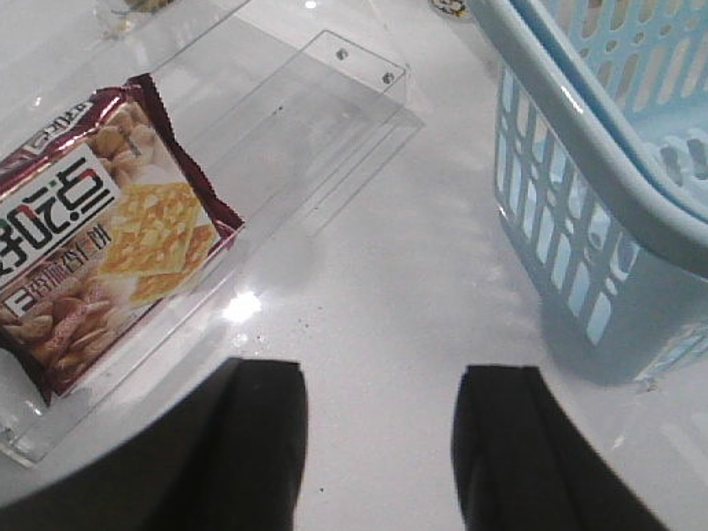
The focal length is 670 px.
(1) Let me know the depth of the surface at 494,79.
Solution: 52.8 cm
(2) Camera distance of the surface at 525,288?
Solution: 42.5 cm
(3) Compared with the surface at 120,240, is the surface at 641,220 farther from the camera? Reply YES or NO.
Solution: NO
